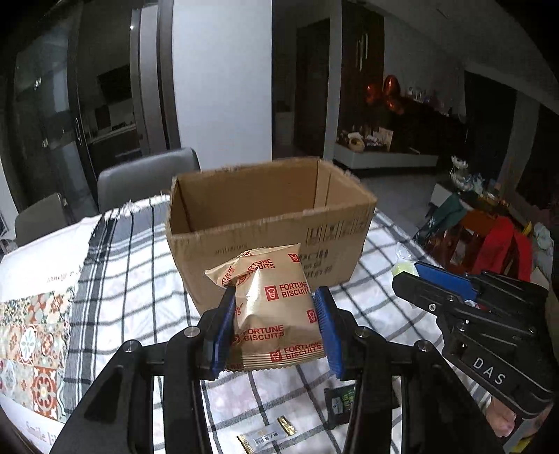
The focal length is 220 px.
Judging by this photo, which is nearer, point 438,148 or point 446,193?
point 446,193

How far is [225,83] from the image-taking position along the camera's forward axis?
1.00 meters

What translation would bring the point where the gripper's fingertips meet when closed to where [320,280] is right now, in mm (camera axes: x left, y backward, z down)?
(-61, -163, 26)

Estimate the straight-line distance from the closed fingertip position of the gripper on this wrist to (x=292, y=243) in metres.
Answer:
0.10

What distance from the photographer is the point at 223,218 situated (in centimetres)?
34.5

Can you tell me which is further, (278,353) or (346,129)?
(346,129)

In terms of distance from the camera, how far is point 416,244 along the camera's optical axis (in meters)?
0.39

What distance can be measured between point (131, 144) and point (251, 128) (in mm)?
2366

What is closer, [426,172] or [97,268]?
[97,268]

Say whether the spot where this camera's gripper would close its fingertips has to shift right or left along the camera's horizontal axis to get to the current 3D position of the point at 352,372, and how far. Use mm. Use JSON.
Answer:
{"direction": "right", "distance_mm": 27}

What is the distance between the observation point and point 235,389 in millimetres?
200

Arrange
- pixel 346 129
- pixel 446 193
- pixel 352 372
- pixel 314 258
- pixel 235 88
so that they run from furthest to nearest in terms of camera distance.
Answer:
pixel 346 129 → pixel 446 193 → pixel 235 88 → pixel 314 258 → pixel 352 372

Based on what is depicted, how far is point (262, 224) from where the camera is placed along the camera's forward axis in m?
0.20

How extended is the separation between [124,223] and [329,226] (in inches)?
20.20

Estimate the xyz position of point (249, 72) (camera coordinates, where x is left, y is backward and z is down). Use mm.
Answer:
(165, -1003, -996)

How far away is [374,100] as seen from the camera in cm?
200.5

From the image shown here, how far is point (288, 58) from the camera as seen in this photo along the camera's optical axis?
2529 mm

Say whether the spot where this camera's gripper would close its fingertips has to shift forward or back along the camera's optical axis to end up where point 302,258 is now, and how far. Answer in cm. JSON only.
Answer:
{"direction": "forward", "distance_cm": 11.6}

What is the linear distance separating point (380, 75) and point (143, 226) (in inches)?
115.84

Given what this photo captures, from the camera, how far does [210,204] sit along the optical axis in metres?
0.32

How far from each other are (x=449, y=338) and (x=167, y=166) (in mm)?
716

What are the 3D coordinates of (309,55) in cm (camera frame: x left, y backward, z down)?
(-46.0, -218.6, -257.6)

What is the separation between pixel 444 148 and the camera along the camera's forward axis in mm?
2656

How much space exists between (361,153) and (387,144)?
1.692 ft

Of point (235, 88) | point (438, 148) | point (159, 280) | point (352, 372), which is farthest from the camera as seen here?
point (438, 148)

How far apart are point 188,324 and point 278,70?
3708 mm

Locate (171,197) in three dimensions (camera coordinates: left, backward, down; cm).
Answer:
(12.5, -23.0, -4.8)
